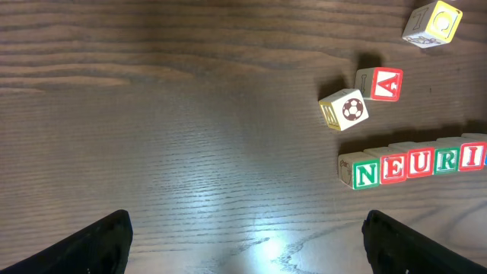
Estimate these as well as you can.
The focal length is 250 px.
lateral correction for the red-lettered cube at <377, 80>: right
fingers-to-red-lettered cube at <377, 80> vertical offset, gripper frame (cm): 1.9 up
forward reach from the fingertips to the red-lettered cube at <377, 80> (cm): 16.0
